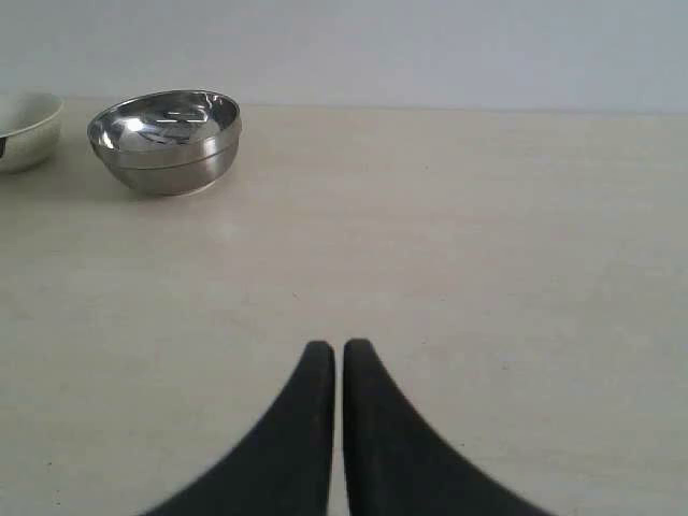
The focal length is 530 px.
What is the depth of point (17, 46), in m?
0.696
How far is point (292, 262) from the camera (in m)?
0.421
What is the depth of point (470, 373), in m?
0.328
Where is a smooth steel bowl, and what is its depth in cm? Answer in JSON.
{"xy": [161, 155], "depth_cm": 46.1}
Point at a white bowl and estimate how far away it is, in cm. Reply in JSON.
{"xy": [29, 115], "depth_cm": 61.4}
